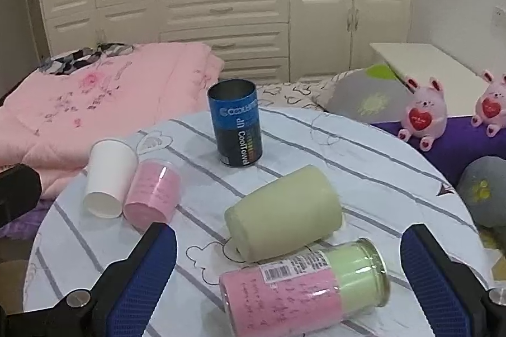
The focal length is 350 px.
Query: If my eyes are on the pink-and-green jar and I'm where the camera is, should I glance left or right to spot the white cup near column 107, row 178?
Result: left
Query: If the image were flipped so that left becomes right, which side of the pink cup near column 154, row 192 would the pale green cup near column 283, row 213 be on, left or right?
Result: left
Query: Filling the blank in 'the pink cup near column 154, row 192 is to the ___ of the pale green cup near column 283, row 213', which word makes it true, right or left?
Result: left
Query: If a detector's box for the white cup near column 107, row 178 landed squarely on the pink-and-green jar, is the box displaced to the right or left of where it belongs?
Result: right
Query: Cutting a taut straight cable from the camera to each object, which object, the pink-and-green jar or the white cup near column 107, row 178, gets the longer cable?
Result: the white cup
Query: Treating the picture as a map oriented with north at the top, which is further south: the pink-and-green jar or the pale green cup near column 283, row 213?
Result: the pink-and-green jar
